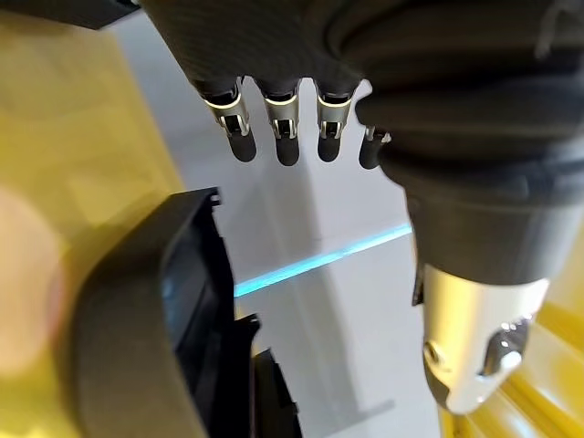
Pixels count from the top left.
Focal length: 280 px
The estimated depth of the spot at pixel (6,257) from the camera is 3.9 inches.
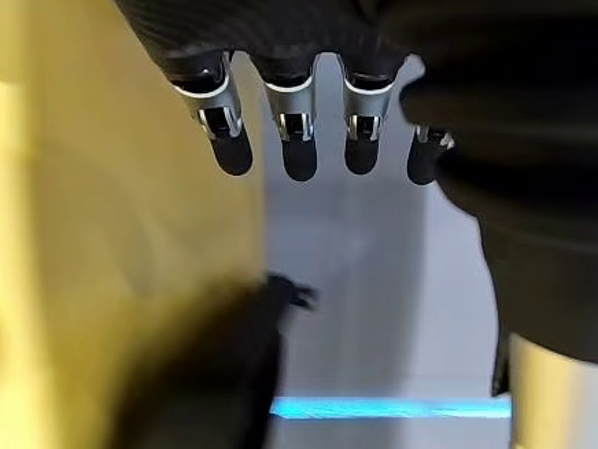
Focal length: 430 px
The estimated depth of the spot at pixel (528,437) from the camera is 2.9 inches.
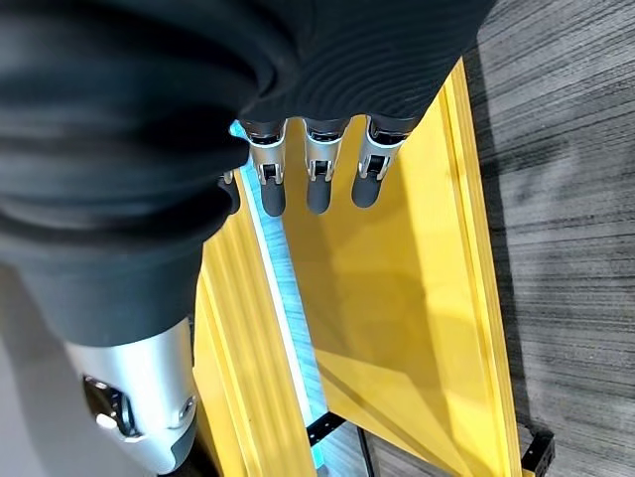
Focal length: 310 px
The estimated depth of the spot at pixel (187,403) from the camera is 3.1 inches.
